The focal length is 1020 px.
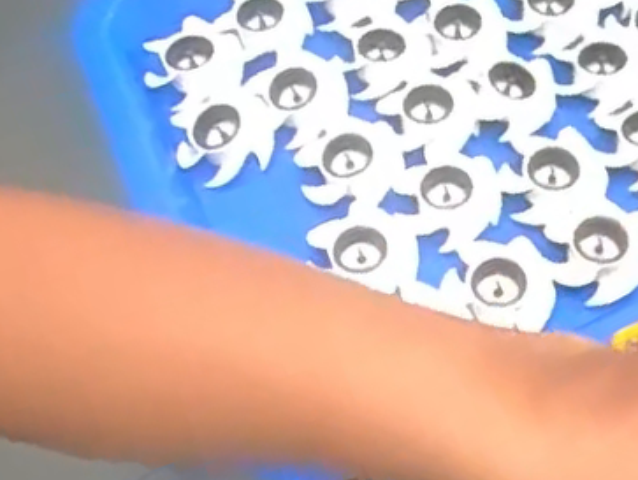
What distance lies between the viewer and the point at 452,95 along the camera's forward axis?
0.447 meters

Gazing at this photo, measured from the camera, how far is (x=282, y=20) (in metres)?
0.477

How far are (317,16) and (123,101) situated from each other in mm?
97

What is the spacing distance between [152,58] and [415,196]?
14.4cm

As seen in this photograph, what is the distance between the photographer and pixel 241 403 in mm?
272

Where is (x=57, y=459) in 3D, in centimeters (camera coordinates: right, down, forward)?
(-14.6, 12.3, 60.1)

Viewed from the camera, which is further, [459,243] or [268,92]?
[268,92]

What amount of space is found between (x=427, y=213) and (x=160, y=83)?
0.463 feet

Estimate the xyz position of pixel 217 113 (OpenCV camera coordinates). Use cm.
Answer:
(-4.4, -5.6, 45.6)

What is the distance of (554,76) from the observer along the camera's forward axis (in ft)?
1.474

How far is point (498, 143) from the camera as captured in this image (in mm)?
440

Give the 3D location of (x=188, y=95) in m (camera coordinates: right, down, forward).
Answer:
(-0.058, -0.065, 0.464)

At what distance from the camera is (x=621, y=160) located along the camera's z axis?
0.424 m

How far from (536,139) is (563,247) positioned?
5.4 cm

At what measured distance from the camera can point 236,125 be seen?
0.452 metres

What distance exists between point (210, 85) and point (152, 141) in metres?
0.036

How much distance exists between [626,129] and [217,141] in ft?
0.589

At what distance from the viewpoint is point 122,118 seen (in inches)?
18.61

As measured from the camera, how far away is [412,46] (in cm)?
46.1
